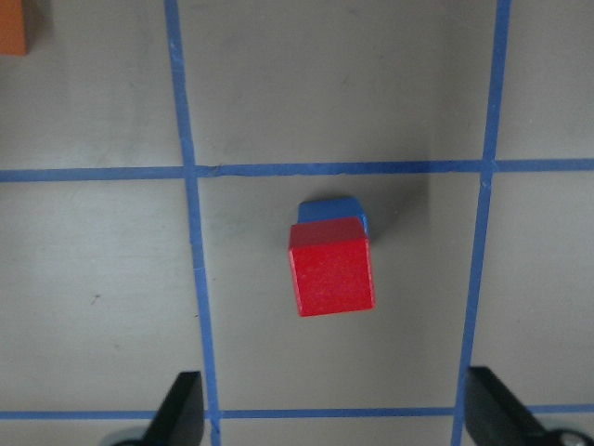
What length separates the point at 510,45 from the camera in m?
0.311

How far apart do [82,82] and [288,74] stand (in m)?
0.154

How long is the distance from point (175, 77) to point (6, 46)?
0.371 ft

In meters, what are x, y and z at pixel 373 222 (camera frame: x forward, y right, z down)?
(0.354, 0.061, 0.000)

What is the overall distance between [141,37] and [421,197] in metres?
0.243

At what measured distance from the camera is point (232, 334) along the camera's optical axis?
1.274ft

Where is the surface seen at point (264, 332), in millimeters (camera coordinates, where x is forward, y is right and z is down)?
(387, -30, 98)

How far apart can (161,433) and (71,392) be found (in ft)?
1.198

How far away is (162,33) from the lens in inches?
12.22

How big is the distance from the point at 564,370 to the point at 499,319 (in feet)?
0.287

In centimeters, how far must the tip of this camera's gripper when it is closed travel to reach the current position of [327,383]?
26.1

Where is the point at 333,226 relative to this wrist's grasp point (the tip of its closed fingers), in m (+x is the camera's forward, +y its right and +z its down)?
(0.127, 0.011, -0.056)

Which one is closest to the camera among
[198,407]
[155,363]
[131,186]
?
[198,407]

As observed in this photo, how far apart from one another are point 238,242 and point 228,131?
9.1 cm

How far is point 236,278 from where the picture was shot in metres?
0.371

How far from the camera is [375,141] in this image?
0.334 m

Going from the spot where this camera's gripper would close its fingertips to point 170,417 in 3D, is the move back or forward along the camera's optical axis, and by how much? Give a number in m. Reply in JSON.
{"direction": "back", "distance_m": 0.044}

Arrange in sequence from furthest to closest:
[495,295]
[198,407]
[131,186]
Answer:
1. [495,295]
2. [131,186]
3. [198,407]

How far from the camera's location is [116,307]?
14.96 inches

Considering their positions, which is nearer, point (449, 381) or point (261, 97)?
point (261, 97)

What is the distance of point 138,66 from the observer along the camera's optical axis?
0.317 metres

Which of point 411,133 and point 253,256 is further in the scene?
point 253,256

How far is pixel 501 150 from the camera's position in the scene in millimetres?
335

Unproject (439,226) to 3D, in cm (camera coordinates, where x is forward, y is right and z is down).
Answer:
(35.5, 11.5, 0.3)

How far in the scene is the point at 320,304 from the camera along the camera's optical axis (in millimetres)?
271

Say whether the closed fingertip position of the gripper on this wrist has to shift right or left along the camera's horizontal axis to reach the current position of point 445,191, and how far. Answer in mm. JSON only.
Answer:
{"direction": "right", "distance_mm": 106}
